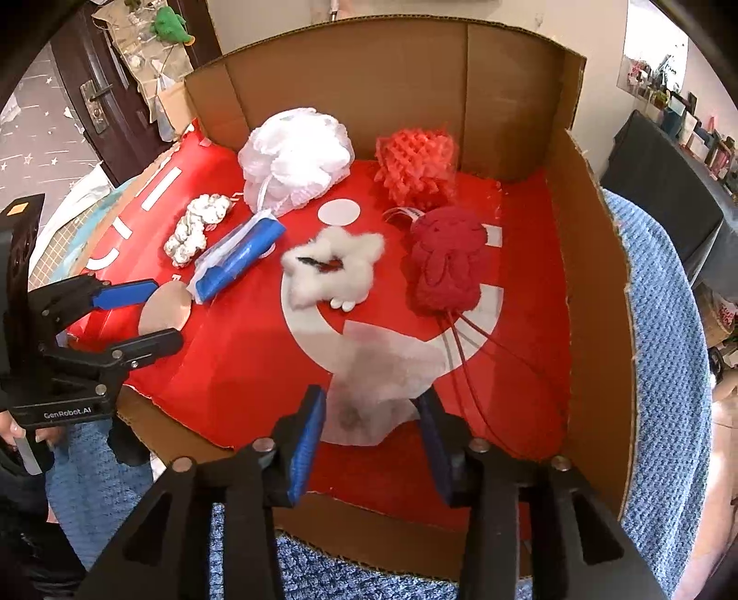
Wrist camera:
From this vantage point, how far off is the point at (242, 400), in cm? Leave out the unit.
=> 13.9
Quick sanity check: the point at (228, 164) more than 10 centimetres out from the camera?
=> yes
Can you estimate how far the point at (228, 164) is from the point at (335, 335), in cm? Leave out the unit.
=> 24.8
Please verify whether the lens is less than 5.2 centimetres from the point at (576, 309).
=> no
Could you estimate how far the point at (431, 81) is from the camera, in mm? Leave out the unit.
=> 148
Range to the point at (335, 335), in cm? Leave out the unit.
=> 15.3
